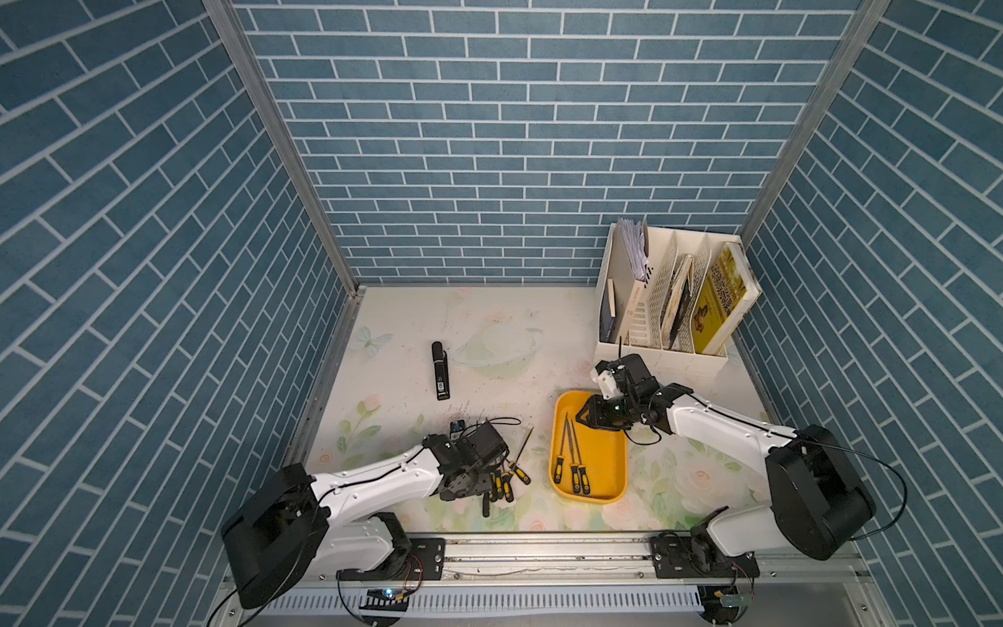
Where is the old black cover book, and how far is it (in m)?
(674, 320), 1.035 m
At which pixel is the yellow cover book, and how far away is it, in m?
(732, 292), 0.901 m
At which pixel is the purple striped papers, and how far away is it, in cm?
(634, 233), 93.6 cm
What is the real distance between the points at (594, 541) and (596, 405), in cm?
27.6
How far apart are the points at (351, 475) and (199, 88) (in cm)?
72.4
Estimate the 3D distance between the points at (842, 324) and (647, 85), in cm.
64.3
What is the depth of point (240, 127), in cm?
78.0
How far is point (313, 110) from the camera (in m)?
0.858
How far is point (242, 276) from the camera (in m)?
0.781
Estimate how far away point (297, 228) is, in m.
0.979
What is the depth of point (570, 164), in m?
0.962
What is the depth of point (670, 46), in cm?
76.9
